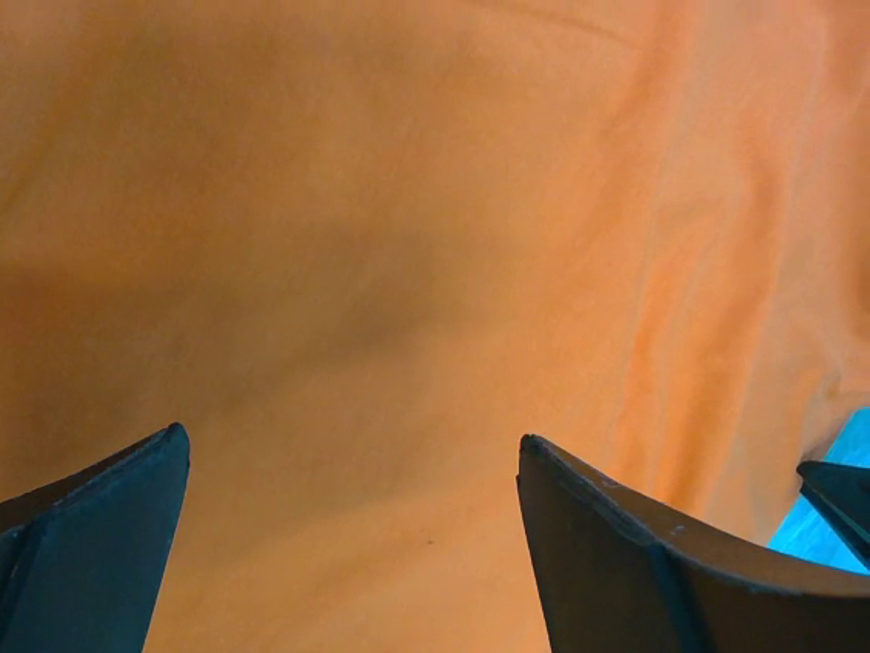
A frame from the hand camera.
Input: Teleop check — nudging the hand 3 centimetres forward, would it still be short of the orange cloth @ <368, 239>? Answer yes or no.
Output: Yes.
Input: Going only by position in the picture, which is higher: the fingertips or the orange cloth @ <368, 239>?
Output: The orange cloth @ <368, 239>.
